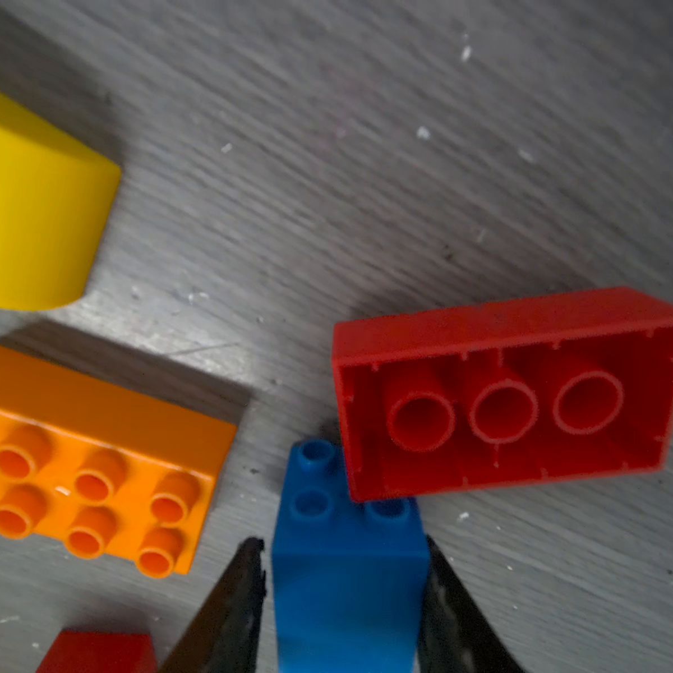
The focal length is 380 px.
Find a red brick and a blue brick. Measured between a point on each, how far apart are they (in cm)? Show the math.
Red brick: pixel (513, 396), depth ≈ 7.5 cm
Blue brick: pixel (350, 588), depth ≈ 7.9 cm
Offset across the image ≈ 5.0 cm
Depth offset = 7.9 - 7.5 = 0.4 cm
Total distance = √(offset across the image² + depth offset²) = √(5.0² + 0.4²) = 5.0 cm
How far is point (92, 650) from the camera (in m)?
0.126
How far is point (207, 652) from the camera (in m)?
0.062
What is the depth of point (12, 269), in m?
0.068
